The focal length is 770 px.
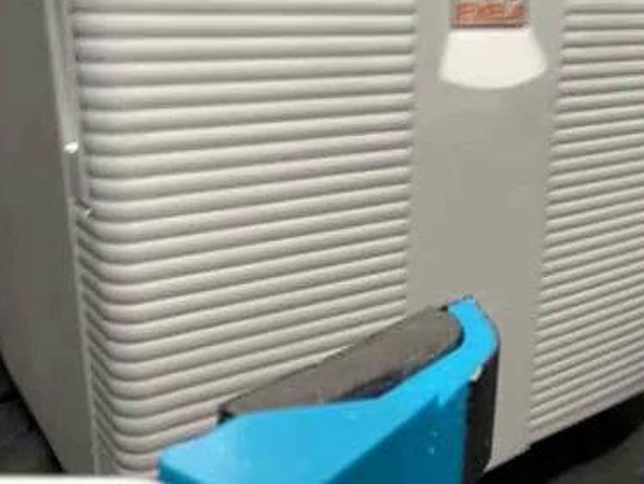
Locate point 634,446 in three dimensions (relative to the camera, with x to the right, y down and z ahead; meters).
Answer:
(0.183, 0.120, 0.449)

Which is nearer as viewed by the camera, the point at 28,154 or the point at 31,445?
the point at 28,154

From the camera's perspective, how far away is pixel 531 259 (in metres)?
0.355

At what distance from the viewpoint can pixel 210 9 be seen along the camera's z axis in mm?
251

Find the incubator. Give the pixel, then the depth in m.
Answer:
[247, 133], 0.269 m

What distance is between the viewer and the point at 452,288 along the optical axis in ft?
1.097

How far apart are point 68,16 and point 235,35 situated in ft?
0.169

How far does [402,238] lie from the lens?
1.029ft

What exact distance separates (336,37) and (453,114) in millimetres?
63

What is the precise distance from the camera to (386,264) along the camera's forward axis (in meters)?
0.313

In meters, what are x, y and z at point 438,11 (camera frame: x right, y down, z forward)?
(0.045, -0.088, 0.294)

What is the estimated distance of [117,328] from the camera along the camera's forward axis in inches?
10.72

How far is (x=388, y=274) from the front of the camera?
1.033 ft

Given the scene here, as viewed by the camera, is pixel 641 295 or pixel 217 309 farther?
pixel 641 295

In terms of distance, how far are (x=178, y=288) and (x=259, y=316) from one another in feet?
0.113

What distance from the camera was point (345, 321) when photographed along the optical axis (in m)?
0.310

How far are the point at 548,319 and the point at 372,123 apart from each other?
0.483 feet

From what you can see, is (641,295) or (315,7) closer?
(315,7)
